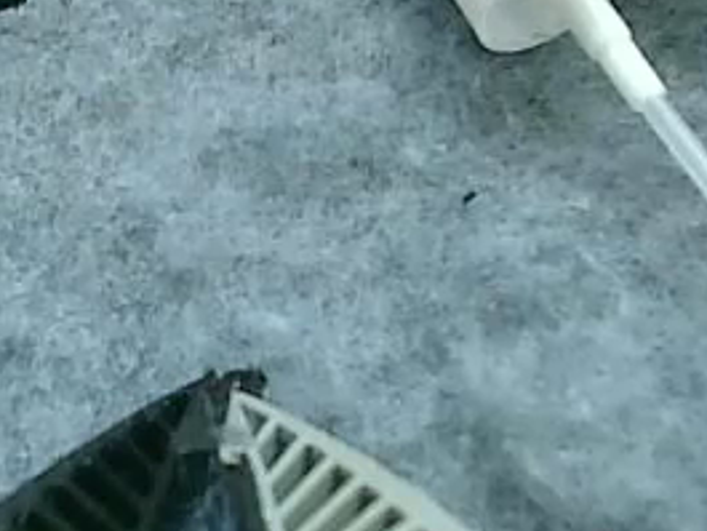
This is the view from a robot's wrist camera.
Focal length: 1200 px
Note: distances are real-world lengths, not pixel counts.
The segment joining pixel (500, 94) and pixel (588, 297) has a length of 3 centimetres.
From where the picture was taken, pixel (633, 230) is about 14 centimetres away.
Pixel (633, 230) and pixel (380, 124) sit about 3 centimetres from each other.
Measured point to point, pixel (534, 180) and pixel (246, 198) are 4 centimetres apart.
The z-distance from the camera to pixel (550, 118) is 15 centimetres.
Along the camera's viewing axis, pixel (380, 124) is 15 centimetres out.
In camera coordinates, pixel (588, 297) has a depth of 14 centimetres.
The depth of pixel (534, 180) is 15 centimetres.
